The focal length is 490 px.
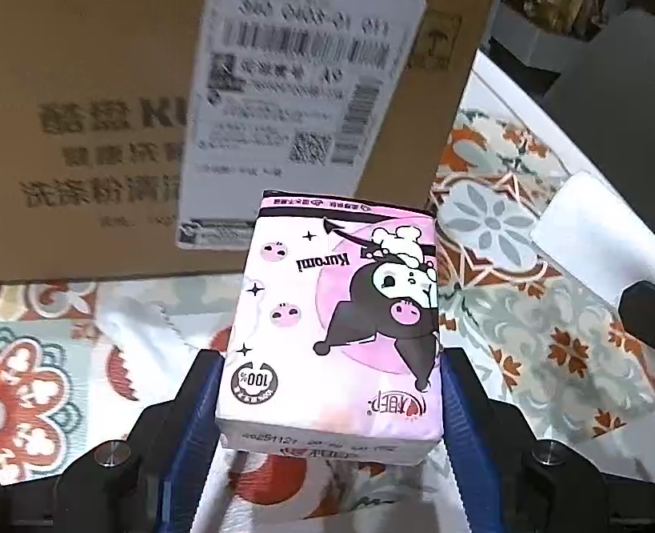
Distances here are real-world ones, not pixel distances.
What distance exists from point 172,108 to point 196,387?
0.341 feet

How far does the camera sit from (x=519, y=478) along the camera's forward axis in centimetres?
7.4

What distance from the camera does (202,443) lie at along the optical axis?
9.3cm

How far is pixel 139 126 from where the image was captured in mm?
162

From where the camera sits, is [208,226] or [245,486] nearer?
[245,486]

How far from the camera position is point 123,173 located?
0.576 ft

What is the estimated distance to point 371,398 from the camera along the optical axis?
4.12 inches

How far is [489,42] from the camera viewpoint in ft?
7.659

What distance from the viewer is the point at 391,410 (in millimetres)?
104

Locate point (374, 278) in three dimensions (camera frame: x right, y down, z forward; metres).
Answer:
(0.012, 0.003, 0.125)

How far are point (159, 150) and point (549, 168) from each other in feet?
0.994

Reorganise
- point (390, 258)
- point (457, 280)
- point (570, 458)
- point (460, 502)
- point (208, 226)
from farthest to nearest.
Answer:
1. point (457, 280)
2. point (208, 226)
3. point (460, 502)
4. point (390, 258)
5. point (570, 458)

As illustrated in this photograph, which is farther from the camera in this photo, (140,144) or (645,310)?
(140,144)

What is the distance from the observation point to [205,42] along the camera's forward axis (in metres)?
0.145

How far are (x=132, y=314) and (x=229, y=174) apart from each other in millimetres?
73

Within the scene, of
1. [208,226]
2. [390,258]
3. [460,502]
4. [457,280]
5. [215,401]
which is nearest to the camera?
[215,401]

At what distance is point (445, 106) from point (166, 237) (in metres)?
0.130

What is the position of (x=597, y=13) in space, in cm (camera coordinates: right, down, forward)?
(147.5, -134.9, 211.7)

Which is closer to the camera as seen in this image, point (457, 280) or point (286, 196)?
point (286, 196)

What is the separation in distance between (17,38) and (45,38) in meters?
0.010

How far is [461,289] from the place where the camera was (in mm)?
253

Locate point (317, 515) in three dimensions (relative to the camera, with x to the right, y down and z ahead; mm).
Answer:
(-4, 92, 165)

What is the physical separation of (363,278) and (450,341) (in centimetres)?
11.9
